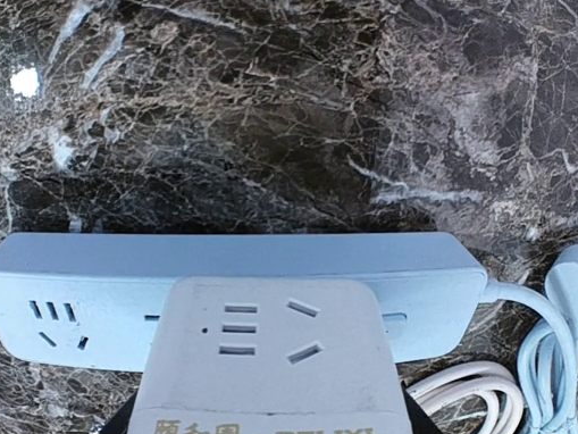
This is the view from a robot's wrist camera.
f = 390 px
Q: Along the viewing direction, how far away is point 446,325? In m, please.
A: about 0.126 m
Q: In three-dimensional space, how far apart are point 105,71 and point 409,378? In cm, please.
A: about 18.7 cm
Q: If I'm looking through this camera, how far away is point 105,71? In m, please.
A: about 0.110 m
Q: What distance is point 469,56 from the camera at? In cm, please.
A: about 12.4 cm
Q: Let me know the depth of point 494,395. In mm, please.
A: about 186 mm
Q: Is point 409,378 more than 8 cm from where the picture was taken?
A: yes
